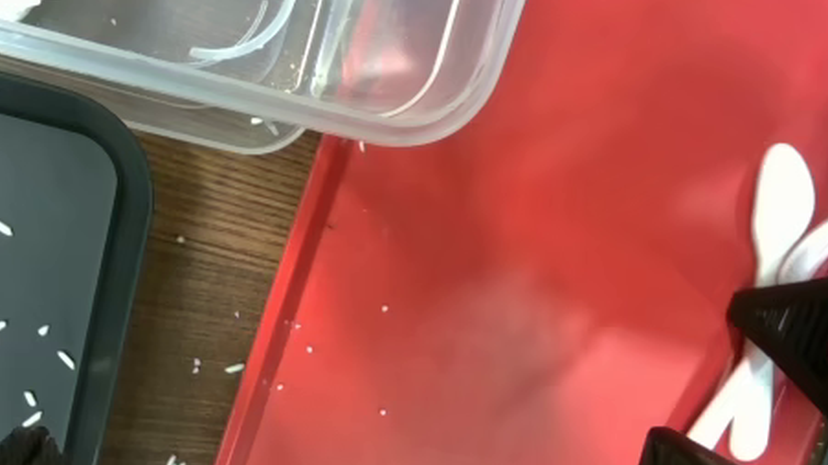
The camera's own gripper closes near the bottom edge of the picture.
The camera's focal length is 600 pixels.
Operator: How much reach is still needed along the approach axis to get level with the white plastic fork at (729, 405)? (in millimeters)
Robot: 151 millimeters.
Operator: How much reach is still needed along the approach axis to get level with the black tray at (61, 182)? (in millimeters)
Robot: 99 millimeters.
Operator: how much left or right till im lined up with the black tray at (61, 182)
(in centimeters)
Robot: 9 centimeters to the left.
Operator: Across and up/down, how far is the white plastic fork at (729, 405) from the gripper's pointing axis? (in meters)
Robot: 0.18 meters to the right, 0.12 meters down.
